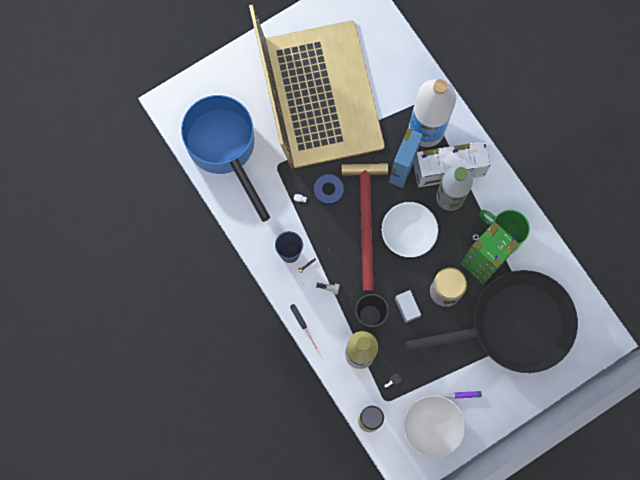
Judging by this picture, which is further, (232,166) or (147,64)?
(147,64)

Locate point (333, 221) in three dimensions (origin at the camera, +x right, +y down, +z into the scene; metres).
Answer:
(0.032, -0.044, 2.681)

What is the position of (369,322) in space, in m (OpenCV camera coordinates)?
(0.116, 0.193, 2.627)

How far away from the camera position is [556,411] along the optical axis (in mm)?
2447

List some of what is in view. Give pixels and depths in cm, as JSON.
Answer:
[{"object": "can", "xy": [448, 287], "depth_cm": 253.7}, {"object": "box", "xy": [405, 158], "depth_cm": 252.7}]

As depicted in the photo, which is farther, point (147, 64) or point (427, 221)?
point (147, 64)

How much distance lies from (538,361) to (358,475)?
82.0 cm

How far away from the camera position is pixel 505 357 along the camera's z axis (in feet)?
8.565

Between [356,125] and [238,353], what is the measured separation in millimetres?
889

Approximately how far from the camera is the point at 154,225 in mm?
3360

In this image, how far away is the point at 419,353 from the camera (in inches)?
102.98

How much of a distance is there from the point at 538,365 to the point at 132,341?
4.143 feet

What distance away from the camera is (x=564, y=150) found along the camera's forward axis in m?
3.415

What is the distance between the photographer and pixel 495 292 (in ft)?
8.653

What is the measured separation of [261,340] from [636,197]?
120.5 cm

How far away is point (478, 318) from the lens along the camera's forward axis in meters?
2.604

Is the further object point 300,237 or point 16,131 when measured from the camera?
point 16,131

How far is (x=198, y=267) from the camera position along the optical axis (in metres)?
3.333
